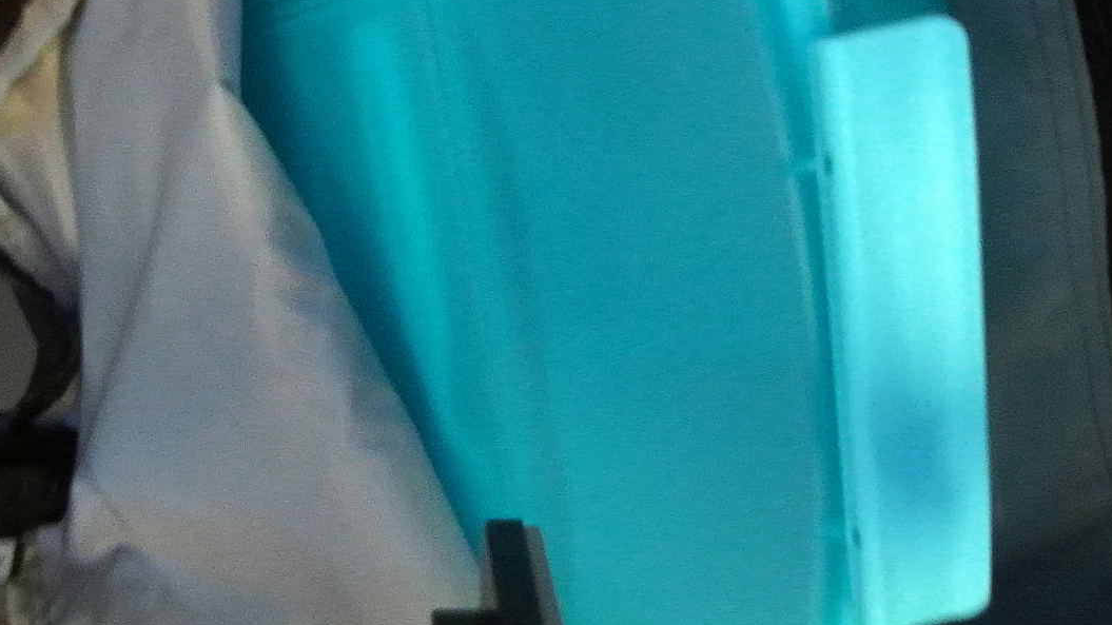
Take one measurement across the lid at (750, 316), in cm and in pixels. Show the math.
Actual size: about 13.1 cm
Edge pixels: (367, 330), (980, 308)
Size in pixels = sqrt((980 - 367)^2 + (330 - 308)^2) = 613 px
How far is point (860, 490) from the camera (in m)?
0.20
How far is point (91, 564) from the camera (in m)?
0.32
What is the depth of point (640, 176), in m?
0.21
